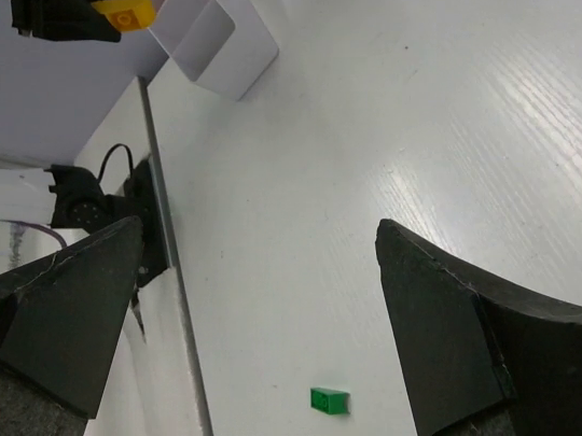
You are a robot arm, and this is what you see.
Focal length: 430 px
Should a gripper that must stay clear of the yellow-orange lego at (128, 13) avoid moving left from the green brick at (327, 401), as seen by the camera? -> yes
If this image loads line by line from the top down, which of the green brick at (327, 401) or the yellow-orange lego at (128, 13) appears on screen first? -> the yellow-orange lego
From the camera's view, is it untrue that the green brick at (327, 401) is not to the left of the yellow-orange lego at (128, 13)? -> no
